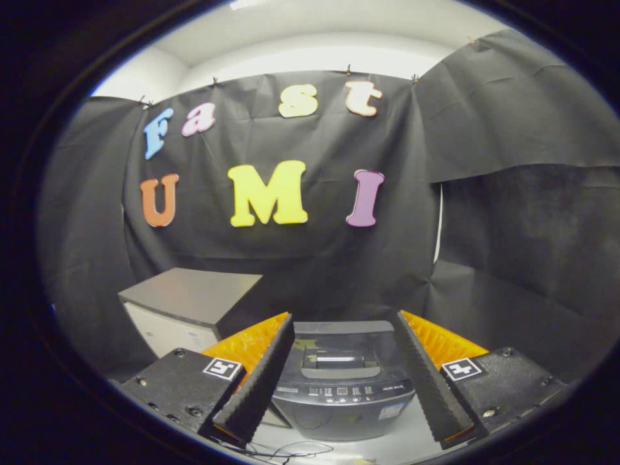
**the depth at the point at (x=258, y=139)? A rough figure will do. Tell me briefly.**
87 cm.

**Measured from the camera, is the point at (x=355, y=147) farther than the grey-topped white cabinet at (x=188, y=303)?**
yes

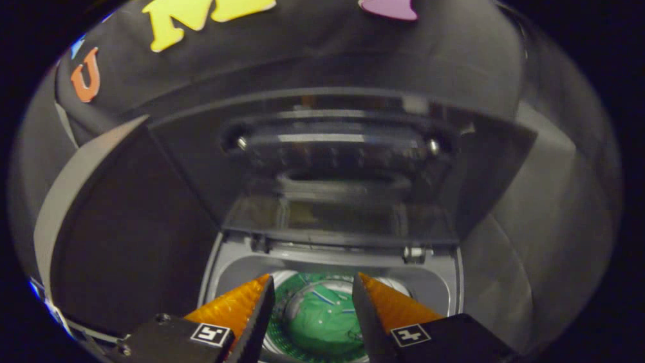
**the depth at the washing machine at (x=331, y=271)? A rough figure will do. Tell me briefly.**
27 cm.

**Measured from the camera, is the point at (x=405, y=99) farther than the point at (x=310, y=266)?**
no

